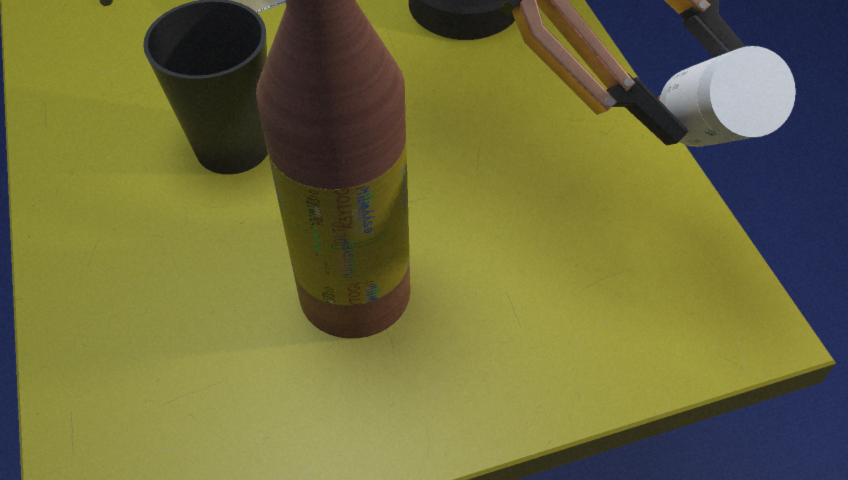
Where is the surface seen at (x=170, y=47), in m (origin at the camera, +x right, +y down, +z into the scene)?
(-0.180, -0.136, 0.618)

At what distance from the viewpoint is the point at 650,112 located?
478 millimetres

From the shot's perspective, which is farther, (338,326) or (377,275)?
(338,326)

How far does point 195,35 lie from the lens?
0.63 m

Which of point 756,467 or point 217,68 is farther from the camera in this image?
point 756,467

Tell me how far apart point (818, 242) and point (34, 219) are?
119.4 centimetres

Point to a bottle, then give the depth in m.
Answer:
(731,96), 0.442 m

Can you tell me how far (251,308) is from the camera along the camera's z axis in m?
0.58

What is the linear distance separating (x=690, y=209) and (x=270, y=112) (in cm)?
34.3

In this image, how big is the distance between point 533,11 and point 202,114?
0.822 ft

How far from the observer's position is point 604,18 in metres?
1.74

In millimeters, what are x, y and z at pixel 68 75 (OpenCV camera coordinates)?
(-296, -137, 725)

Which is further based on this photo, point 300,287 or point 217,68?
point 217,68

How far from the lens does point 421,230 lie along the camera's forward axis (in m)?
0.62

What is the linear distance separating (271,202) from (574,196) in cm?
22.4

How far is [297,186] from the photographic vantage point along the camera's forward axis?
0.46 m

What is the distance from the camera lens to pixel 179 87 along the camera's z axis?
1.890 ft

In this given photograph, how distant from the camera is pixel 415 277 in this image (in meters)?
0.60
